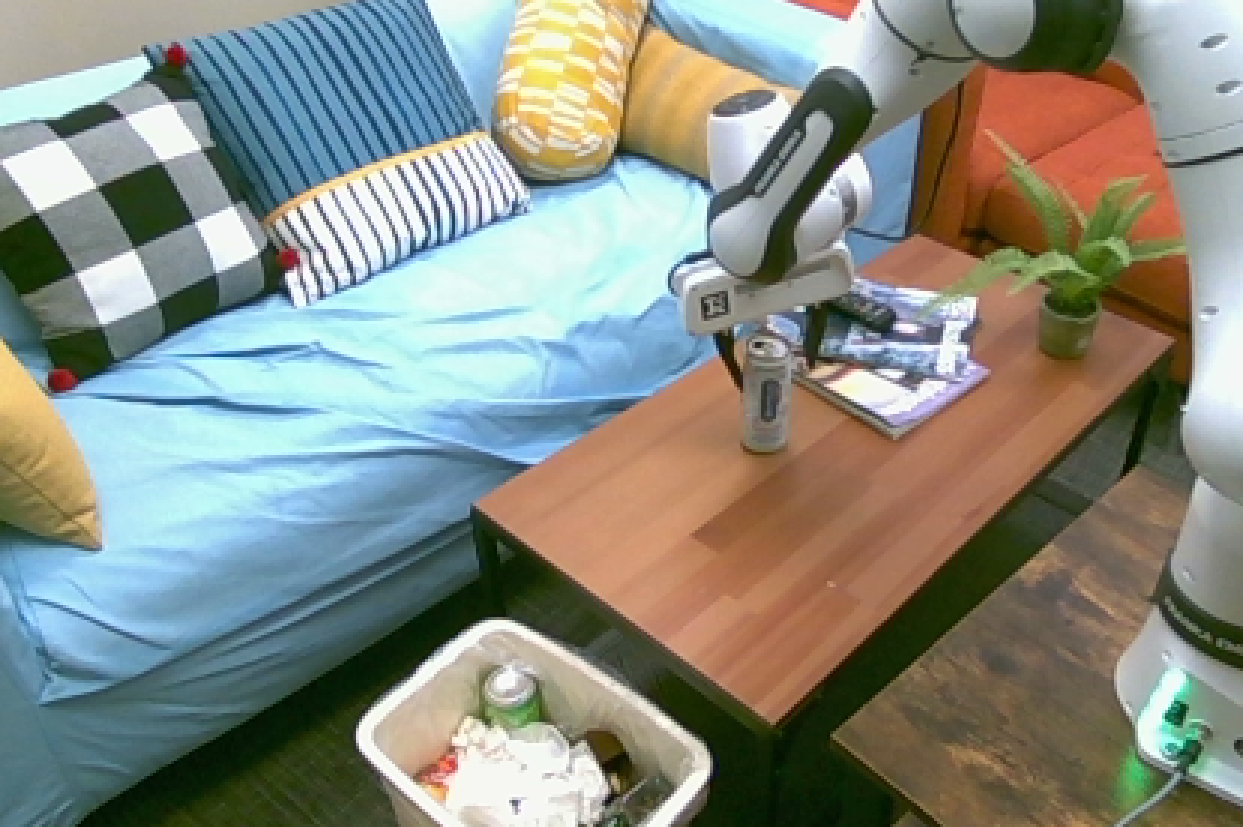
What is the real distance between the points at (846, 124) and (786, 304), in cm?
37.0
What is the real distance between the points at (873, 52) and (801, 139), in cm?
9.5
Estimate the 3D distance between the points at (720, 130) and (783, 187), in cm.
16.0
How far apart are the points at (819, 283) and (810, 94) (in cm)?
35.9
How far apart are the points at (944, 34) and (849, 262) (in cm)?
41.8
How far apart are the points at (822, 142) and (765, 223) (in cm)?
10.6
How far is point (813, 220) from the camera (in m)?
1.103
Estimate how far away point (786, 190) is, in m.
1.031
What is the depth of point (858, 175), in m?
1.136
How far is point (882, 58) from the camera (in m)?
0.939
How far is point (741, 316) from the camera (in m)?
1.301
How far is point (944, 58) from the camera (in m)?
0.926
